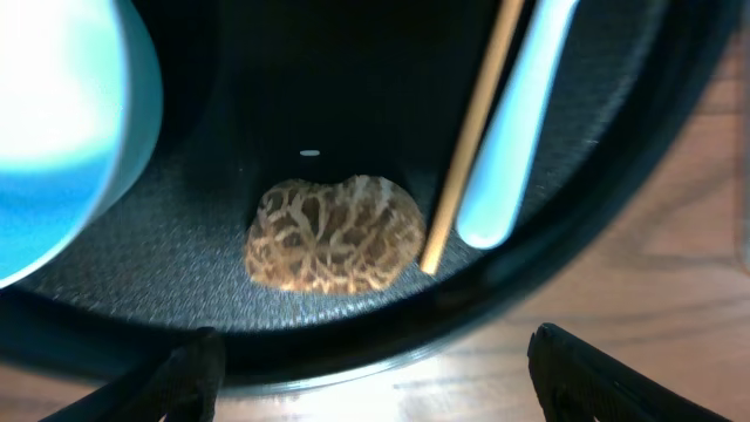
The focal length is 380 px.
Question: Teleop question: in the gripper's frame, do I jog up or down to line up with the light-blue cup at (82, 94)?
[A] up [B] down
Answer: [A]

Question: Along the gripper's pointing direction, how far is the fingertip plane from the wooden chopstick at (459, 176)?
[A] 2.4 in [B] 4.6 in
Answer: [A]

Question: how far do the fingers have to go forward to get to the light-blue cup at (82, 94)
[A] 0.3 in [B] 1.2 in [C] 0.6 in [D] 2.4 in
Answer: [D]

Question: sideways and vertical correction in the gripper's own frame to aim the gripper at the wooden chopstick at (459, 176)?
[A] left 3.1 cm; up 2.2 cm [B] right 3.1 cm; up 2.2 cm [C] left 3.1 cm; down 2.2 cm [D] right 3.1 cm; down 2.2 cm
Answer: [B]

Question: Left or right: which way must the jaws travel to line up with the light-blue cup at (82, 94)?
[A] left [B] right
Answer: [A]

